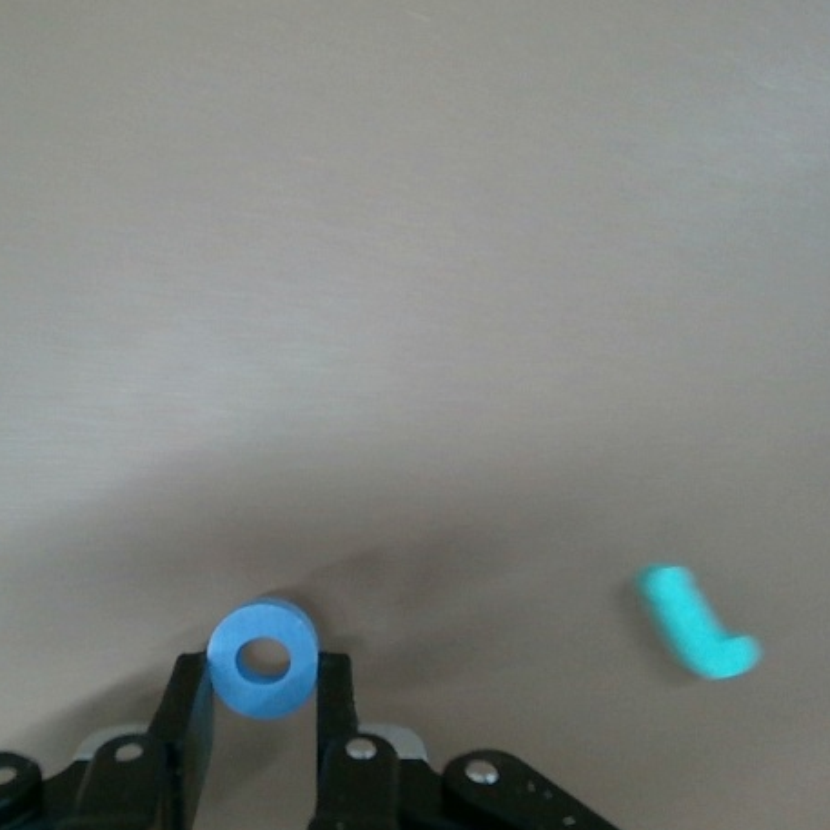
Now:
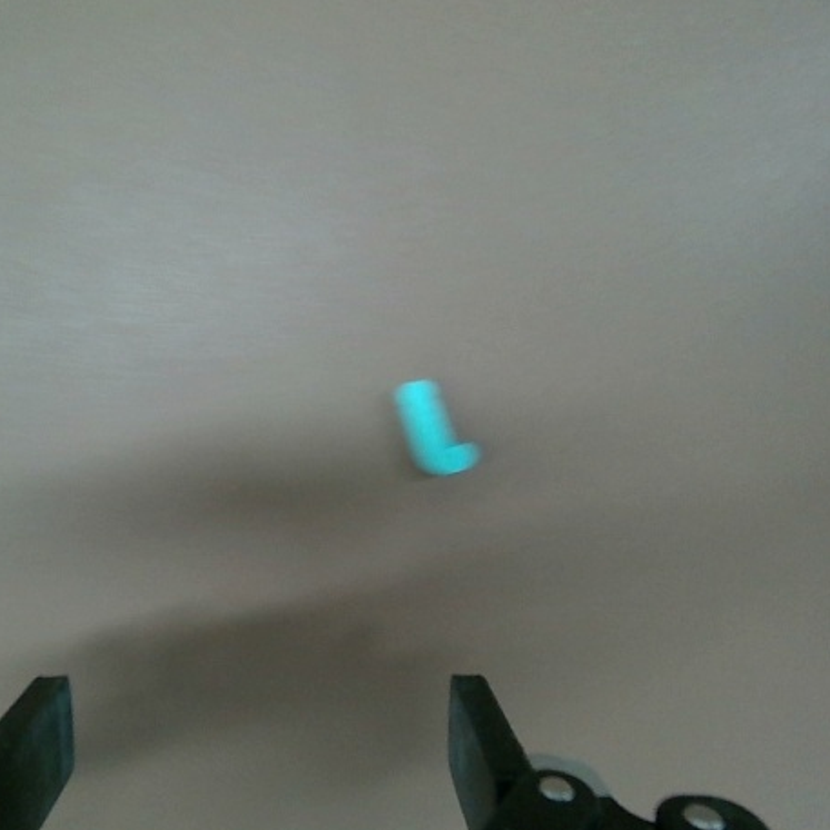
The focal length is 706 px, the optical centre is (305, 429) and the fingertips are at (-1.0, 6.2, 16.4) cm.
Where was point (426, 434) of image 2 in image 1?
[688, 627]
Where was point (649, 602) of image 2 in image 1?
out of view
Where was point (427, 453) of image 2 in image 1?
[694, 649]
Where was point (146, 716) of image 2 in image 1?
out of view
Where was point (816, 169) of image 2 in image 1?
out of view
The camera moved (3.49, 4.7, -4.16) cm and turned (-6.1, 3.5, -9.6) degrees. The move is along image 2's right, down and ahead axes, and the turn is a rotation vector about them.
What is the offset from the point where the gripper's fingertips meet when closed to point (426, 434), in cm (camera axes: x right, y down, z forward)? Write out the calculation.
Same point in image 1: (688, 627)
Lens distortion: small
Corrected for the turn = (688, 627) rotated by (6.1, -3.5, 9.6) degrees = (595, 598)
Disparity in x = 595 - 426 = 169 px
Pixels from centre = 595 - 305 = 290 px
Depth = (focal length * move right - pixels from centre * move ahead) / disparity = (706 * 3.49 - 290 * (-4.16)) / 169 = (2463.94 - (-1206.4)) / 169 = 3670.34 / 169 = 21.7 cm
Right of the camera = (x - centre x) * depth / focal length = (426 - 305) * 21.7 / 706 = 3.7 cm
Down from the camera = (y - centre y) * depth / focal length = (434 - 429) * 21.7 / 706 = 0.2 cm
Offset = (right, down, depth) - fingertips = (3.7, 0.2, 21.7) - (-1.0, 6.2, 16.4) = (4.7, -6.0, 5.3) cm
Between the fingers? no
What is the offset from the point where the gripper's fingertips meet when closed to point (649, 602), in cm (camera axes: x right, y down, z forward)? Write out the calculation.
Same point in image 1: out of view, so can't triangulate
Depth by eye ~ 24.8 cm
Right of the camera = (x - centre x) * depth / focal length = (649 - 305) * 24.8 / 706 = 12.1 cm
Down from the camera = (y - centre y) * depth / focal length = (602 - 429) * 24.8 / 706 = 6.1 cm
Offset = (right, down, depth) - fingertips = (12.1, 6.1, 24.8) - (-1.0, 6.2, 16.4) = (13.1, -0.1, 8.4) cm
Between the fingers? no
